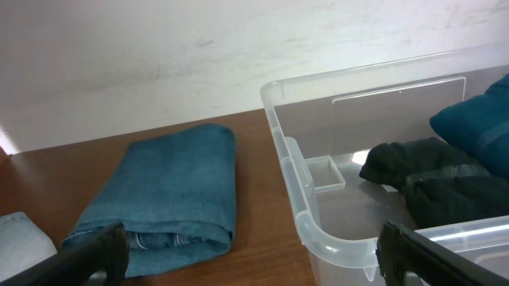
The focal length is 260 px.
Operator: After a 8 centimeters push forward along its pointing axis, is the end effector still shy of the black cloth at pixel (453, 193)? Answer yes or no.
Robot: Yes
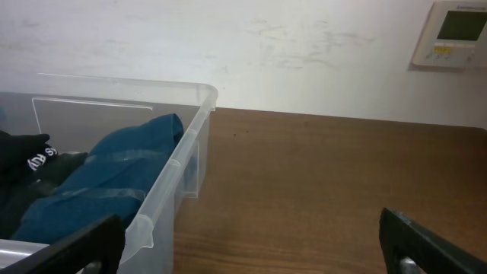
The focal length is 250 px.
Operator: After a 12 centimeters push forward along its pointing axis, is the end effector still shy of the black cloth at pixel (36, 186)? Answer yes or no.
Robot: Yes
